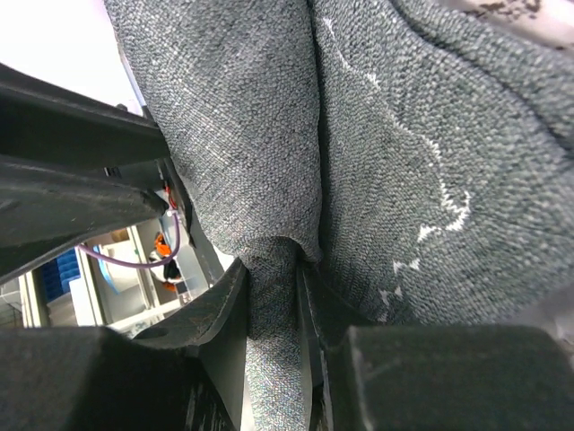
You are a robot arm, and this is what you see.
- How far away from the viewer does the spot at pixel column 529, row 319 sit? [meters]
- Looks like 0.069 meters.
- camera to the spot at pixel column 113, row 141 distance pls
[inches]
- Roughly 4.4 inches from the viewpoint.
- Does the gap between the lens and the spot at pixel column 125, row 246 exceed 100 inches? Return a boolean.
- false
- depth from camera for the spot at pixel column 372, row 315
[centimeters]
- Maybe 11.4 centimeters.
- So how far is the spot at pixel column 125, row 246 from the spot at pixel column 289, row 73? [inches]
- Somewhere around 92.4 inches.
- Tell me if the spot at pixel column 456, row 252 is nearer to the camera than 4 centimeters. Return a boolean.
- false
